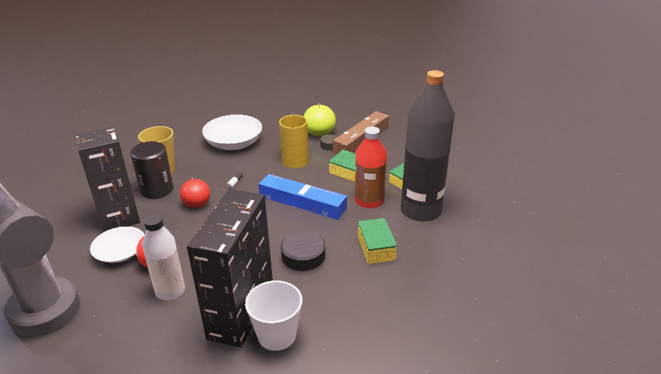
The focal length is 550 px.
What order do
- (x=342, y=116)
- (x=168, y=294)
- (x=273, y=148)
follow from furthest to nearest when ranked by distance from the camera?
(x=342, y=116) → (x=273, y=148) → (x=168, y=294)

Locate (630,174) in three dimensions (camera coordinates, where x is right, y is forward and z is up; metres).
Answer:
(0.701, 1.293, 0.028)

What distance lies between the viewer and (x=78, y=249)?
1095 millimetres

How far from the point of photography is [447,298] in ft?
3.214

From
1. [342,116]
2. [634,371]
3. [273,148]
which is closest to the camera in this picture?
[634,371]

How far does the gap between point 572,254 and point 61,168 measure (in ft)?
3.812

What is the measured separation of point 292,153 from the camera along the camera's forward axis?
130.5 cm

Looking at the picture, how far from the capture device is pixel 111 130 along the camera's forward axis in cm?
108.2

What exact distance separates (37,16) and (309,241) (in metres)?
1.873

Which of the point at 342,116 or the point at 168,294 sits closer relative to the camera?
the point at 168,294

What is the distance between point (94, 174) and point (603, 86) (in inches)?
57.20

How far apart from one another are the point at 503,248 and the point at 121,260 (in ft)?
2.406

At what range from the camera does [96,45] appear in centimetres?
200.6

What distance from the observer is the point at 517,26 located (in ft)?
6.985

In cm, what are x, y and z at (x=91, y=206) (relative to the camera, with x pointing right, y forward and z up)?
(-52.3, 121.3, -4.2)

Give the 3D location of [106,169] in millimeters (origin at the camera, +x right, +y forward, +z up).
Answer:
(-431, 1066, 34)

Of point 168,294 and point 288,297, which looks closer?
point 288,297

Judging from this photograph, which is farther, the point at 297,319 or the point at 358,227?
the point at 358,227

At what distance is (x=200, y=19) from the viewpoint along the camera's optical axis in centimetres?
223.8

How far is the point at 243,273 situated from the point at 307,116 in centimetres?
64.7

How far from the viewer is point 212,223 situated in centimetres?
83.4

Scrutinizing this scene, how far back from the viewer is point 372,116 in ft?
4.789

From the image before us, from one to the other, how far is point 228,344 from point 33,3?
2.182 m
